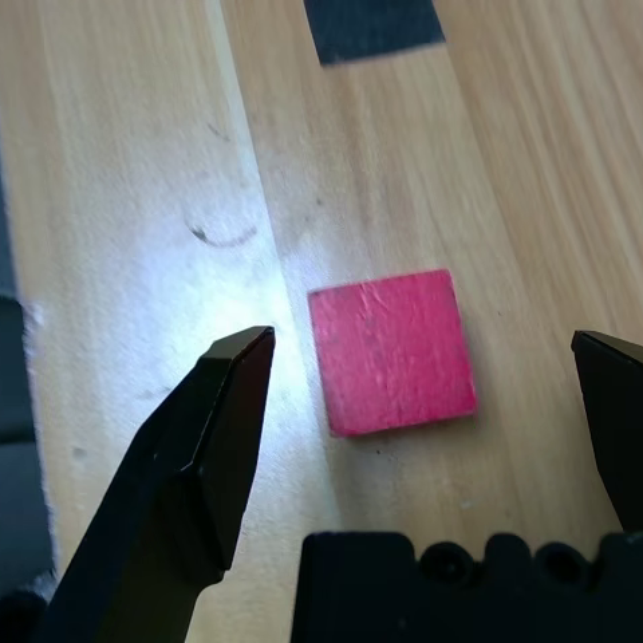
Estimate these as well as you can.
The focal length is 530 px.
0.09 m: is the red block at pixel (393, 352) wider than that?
no
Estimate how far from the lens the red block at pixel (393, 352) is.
0.141 m
